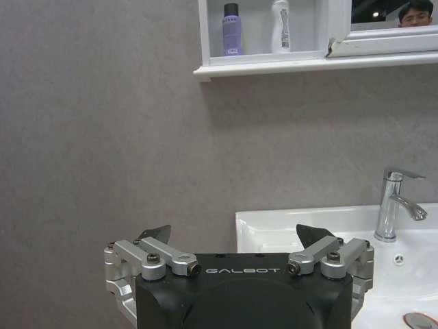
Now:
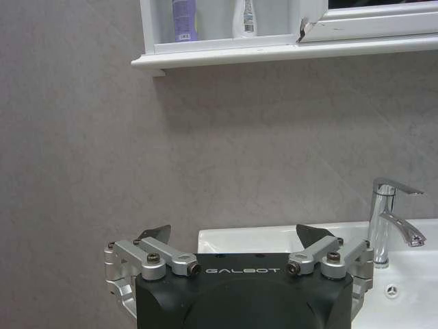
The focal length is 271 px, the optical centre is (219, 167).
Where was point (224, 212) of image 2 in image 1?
[257, 197]
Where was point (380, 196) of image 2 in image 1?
[389, 181]
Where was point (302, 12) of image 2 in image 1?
[330, 33]
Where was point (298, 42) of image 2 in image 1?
[326, 56]
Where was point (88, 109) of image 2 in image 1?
[145, 109]
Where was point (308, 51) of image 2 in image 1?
[334, 64]
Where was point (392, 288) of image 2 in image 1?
[399, 257]
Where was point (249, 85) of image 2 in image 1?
[281, 90]
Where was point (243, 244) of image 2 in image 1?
[274, 223]
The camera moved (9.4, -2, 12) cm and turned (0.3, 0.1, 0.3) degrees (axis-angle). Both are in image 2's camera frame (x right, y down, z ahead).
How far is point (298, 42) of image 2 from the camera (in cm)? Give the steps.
In image 1: (326, 56)
Lens distortion: small
Corrected for the turn = (326, 56) rotated by (-0.3, -0.1, -0.3) degrees = (325, 57)
Shift in x = 325 - 298 = 27 px
Pixels from centre = 325 - 219 = 106 px
Depth = (focal length * move right - pixels from centre * move ahead) / shift = (271 * 9.4 - 106 * 12) / 27 = (2547.4 - 1272) / 27 = 1275.4 / 27 = 47.2 cm
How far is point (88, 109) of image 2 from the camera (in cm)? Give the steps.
In image 1: (145, 109)
Lens distortion: small
Corrected for the turn = (145, 109) rotated by (-0.3, -0.1, -0.3) degrees = (144, 111)
Shift in x = 144 - 88 = 56 px
Pixels from centre = 144 - 219 = -75 px
Depth = (focal length * move right - pixels from centre * move ahead) / shift = (271 * 9.4 - (-75) * 12) / 56 = (2547.4 - (-900)) / 56 = 3447.4 / 56 = 61.6 cm
